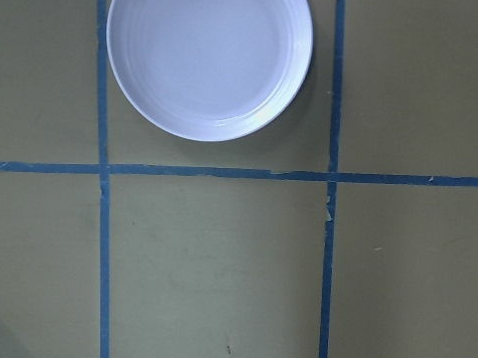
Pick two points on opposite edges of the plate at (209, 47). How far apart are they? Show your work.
Actual span ≈ 19.7 cm
Edge pixels: (109, 55), (310, 55)
Apparent span = 310 - 109 = 201 px
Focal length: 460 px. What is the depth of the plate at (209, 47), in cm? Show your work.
Distance = focal length × actual span / apparent span = 460 × 19.7 / 201 = 45.1 cm
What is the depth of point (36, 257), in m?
0.508
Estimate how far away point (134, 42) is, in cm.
46.6
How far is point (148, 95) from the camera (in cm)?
46.9
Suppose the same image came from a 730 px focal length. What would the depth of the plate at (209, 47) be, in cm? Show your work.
Distance = focal length × actual span / apparent span = 730 × 19.7 / 201 = 71.5 cm
